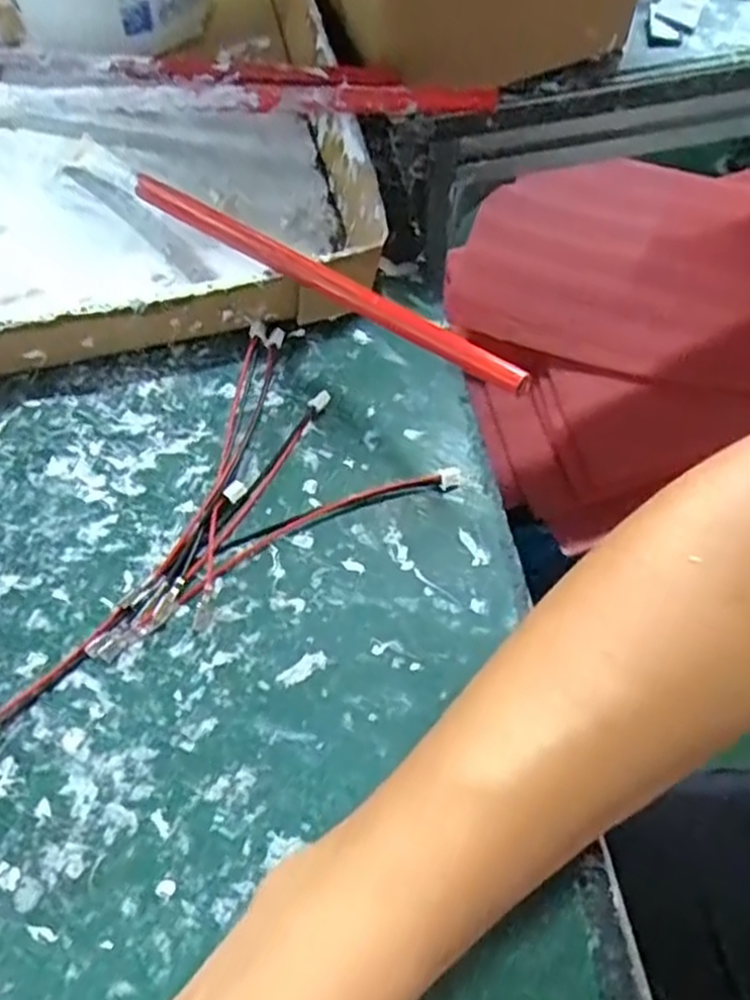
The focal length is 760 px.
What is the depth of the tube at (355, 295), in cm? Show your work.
Opposite edges: (136, 180), (520, 384)
Physical span: about 17.0 cm
Span in pixels = sqrt((520 - 136)^2 + (384 - 180)^2) = 435 px
Distance from the camera = focal length * physical span / span in pixels = 760 * 17.0 / 435 = 29.7 cm
